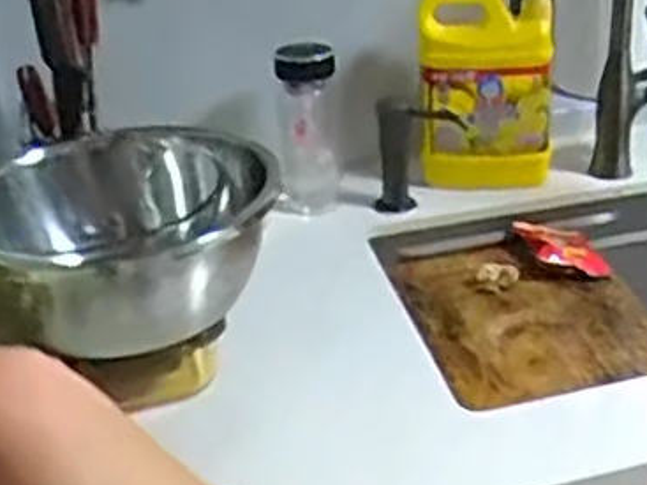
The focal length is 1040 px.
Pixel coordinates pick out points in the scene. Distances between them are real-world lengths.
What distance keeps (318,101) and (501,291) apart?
29.3 centimetres

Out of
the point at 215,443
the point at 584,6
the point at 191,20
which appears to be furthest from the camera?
the point at 191,20

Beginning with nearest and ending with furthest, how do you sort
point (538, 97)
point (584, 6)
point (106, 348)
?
point (106, 348)
point (538, 97)
point (584, 6)

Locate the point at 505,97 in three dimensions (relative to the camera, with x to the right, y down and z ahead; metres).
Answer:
(0.195, -0.156, 1.104)

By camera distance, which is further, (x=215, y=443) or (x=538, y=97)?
(x=538, y=97)

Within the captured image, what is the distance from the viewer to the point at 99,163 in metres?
0.85

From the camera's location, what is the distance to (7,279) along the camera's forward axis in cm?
73.3

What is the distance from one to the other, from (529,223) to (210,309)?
44.7 centimetres

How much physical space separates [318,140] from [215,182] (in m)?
0.32

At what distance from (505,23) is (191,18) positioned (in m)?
0.46

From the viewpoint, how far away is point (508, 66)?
109.7 centimetres

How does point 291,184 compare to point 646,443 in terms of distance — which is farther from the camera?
point 291,184

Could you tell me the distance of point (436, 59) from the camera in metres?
1.12

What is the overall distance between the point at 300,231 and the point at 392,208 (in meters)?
0.10

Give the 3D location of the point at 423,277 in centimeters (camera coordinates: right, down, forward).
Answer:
(10.7, 3.8, 110.6)

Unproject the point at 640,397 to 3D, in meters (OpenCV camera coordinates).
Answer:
(0.255, 0.126, 0.822)

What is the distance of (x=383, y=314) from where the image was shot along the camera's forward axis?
37.31 inches

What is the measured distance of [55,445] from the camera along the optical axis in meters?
0.23

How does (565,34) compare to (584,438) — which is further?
(565,34)

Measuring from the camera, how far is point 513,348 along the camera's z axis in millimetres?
976

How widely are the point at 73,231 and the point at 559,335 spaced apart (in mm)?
451

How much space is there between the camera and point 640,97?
114.2cm

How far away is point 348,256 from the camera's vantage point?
1.05m
